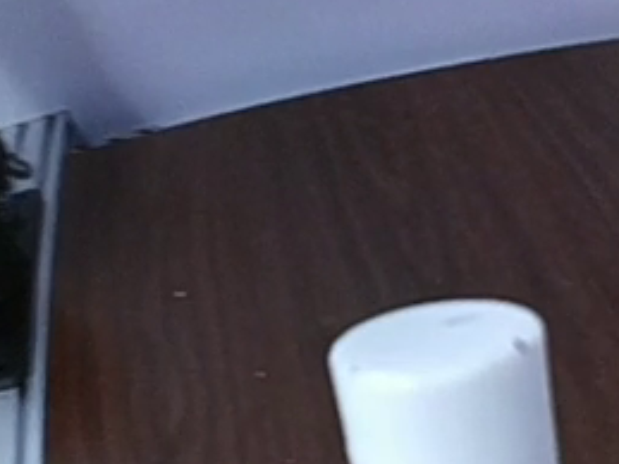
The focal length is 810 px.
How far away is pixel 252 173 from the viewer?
64.4 cm

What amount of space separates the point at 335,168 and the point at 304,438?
24.3 centimetres

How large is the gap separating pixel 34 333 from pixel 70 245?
8.9 centimetres

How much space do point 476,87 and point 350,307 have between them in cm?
26.5

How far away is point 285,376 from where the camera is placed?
495 millimetres

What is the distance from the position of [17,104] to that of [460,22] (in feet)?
1.373

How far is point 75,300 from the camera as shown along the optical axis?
1.878 feet

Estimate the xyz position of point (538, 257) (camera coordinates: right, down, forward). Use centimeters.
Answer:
(15.5, 1.6, 53.4)

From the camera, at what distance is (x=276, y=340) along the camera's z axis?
51.6cm

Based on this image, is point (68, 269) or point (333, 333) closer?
point (333, 333)

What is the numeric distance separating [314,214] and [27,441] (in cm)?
25.8

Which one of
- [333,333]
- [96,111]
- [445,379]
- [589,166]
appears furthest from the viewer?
[96,111]

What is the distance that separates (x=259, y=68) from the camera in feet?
2.437

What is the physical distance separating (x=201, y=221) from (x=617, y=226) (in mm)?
305

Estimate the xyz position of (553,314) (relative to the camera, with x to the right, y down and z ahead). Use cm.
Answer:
(15.4, 5.2, 49.6)

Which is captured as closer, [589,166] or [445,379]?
[445,379]

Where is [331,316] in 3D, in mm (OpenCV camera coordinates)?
(14, 55, 523)

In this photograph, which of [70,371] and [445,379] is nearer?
[445,379]

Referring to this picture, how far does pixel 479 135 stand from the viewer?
0.637 meters

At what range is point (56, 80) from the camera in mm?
709

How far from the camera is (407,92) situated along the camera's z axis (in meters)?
0.697

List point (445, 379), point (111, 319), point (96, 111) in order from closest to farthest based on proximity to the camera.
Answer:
point (445, 379) → point (111, 319) → point (96, 111)

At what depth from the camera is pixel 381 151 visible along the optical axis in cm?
63.8
